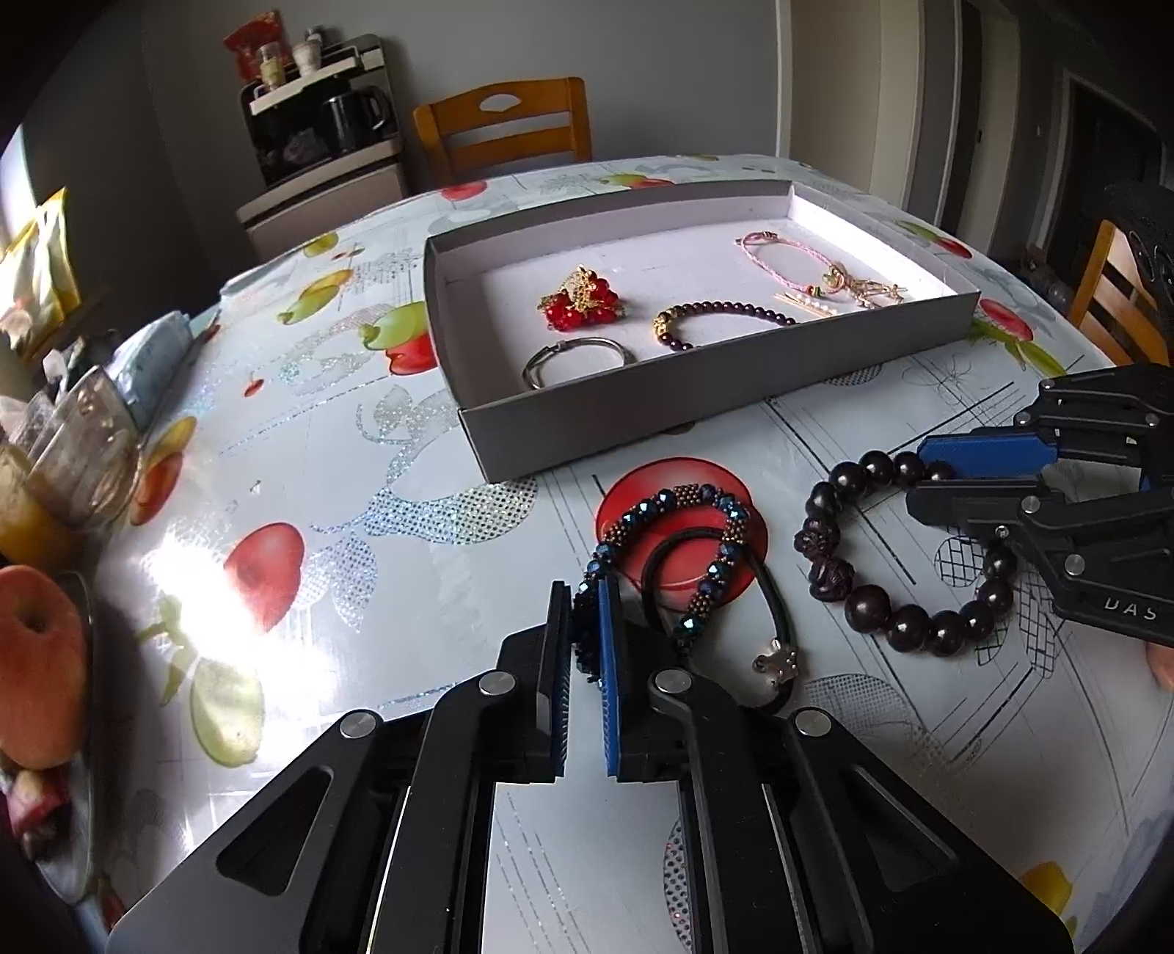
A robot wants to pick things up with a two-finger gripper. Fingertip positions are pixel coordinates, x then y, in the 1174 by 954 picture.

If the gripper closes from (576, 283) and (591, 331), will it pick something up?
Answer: Yes

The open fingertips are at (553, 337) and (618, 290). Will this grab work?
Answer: Yes

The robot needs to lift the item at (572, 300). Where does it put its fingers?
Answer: [[521, 293], [656, 326]]

